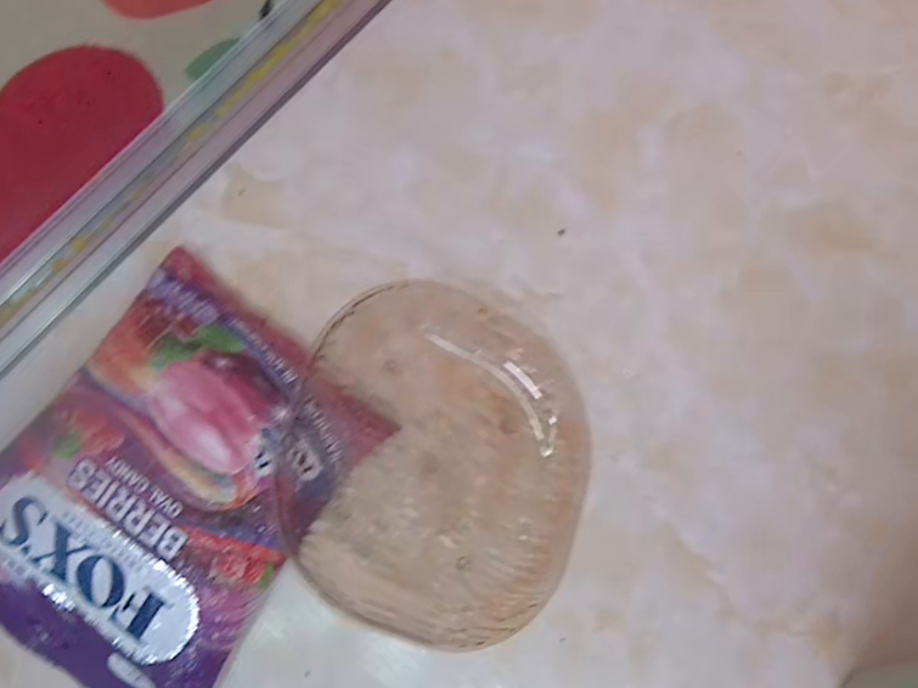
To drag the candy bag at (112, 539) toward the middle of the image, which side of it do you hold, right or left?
right

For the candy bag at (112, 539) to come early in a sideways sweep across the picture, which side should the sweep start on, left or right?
left

